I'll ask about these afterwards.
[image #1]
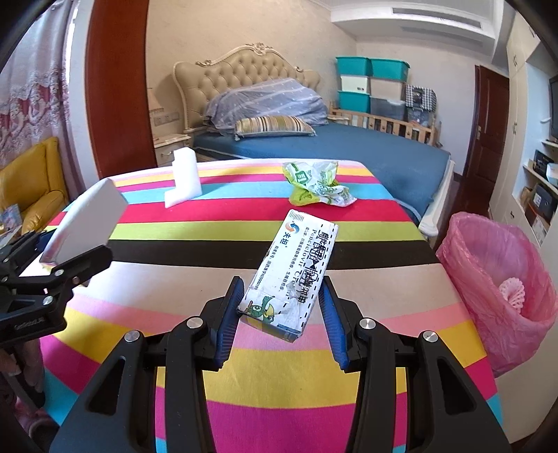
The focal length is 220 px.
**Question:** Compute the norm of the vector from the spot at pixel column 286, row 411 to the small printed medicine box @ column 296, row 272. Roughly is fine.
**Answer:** About 4 in, straight-line.

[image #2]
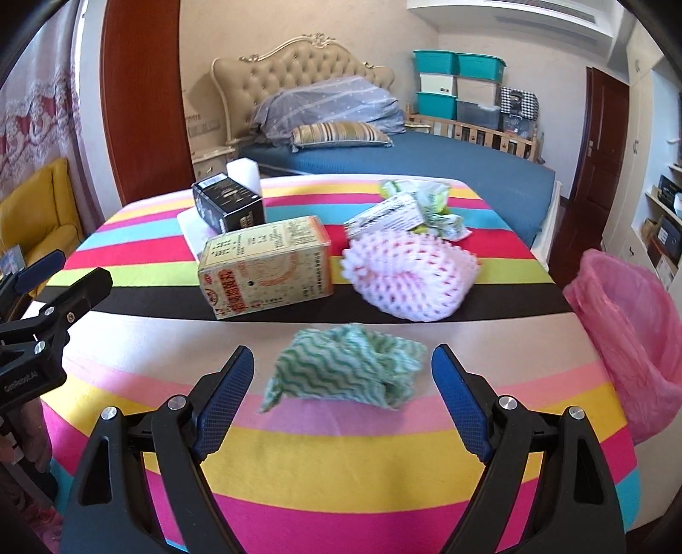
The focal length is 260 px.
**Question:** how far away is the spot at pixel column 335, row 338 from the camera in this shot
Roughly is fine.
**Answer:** About 6 in.

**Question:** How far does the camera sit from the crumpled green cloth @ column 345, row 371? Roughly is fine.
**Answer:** 5 in or so.

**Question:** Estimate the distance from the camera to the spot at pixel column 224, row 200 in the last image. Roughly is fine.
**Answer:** Its depth is about 8 in.

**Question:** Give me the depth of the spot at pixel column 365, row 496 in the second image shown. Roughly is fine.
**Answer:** Roughly 4 in.

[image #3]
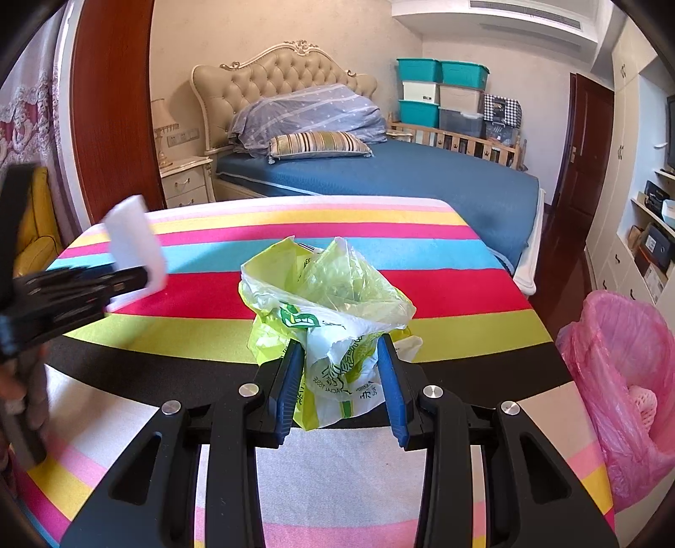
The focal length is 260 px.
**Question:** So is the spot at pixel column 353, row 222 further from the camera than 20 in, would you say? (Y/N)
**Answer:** N.

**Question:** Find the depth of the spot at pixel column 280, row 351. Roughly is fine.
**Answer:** I'd say 5 in.

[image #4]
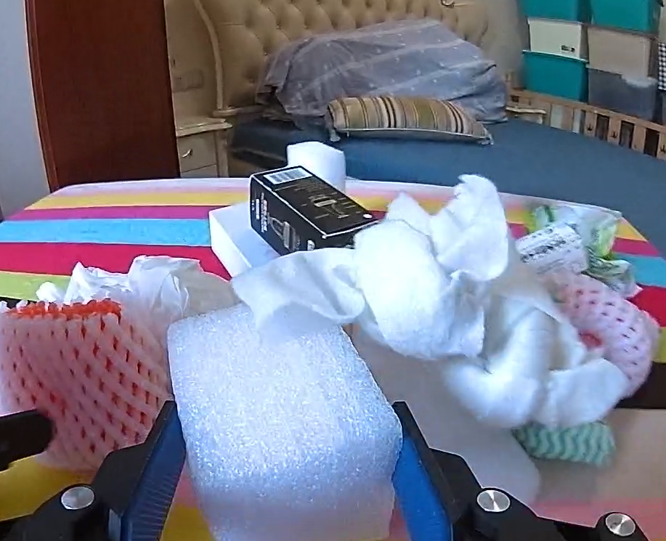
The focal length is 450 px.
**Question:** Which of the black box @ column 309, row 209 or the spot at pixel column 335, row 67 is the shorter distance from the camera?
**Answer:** The black box @ column 309, row 209 is closest.

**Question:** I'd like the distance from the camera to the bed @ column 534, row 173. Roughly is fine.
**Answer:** 46 in from the camera.

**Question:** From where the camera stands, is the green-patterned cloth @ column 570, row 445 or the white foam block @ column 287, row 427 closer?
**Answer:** the white foam block

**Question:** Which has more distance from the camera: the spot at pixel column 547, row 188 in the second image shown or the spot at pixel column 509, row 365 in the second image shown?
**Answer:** The spot at pixel column 547, row 188 in the second image shown is the more distant one.

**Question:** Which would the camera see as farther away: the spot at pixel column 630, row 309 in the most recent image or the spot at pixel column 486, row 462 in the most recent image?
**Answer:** Farther: the spot at pixel column 630, row 309 in the most recent image

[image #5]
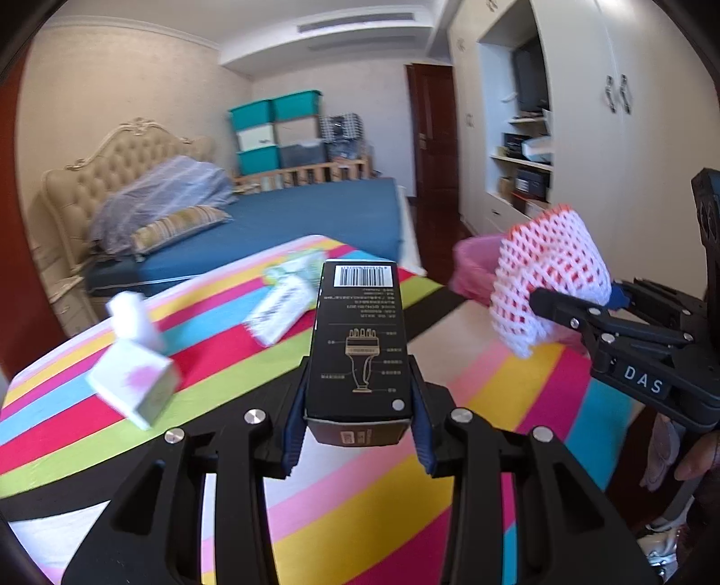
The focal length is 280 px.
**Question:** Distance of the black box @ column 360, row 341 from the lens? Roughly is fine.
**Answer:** The camera is 4 in from the black box @ column 360, row 341.

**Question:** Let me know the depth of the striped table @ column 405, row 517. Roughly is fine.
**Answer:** The camera is 5 in from the striped table @ column 405, row 517.

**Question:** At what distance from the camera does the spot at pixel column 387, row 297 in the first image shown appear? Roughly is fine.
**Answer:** Looks like 7 in.

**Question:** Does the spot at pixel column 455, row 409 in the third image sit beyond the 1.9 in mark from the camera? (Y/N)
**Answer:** Y.

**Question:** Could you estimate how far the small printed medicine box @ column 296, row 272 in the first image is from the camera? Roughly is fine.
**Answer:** Approximately 4 in.

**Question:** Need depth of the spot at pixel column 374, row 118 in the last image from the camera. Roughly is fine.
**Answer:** Close to 135 in.

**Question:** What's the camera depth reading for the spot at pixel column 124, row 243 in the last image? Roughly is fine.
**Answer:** Around 45 in.

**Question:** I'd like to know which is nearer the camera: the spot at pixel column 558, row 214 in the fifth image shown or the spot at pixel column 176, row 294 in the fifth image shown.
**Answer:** The nearer one is the spot at pixel column 558, row 214 in the fifth image shown.

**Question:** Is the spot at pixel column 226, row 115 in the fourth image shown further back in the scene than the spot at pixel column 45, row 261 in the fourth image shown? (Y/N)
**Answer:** Y.

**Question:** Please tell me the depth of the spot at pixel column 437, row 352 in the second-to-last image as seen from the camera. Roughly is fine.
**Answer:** I'd estimate 5 in.

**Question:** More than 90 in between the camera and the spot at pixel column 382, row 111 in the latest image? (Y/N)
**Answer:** Y.

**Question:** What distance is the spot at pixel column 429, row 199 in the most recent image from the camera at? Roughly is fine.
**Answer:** 148 in or so.

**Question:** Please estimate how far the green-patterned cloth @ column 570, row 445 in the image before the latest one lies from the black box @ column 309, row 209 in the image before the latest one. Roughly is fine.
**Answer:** Looks like 7 in.

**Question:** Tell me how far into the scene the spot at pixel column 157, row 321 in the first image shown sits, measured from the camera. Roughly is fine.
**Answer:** Looks like 6 in.

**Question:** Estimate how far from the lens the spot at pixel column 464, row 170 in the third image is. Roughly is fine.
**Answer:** I'd estimate 48 in.

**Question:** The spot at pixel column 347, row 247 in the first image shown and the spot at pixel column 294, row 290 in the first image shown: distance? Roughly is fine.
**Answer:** About 6 in.

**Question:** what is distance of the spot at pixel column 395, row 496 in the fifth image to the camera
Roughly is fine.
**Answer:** That's 5 in.

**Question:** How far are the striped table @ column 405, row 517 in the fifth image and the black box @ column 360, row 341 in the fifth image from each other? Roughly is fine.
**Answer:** Straight line: 5 in.

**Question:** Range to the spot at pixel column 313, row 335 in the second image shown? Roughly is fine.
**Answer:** Its depth is about 6 in.

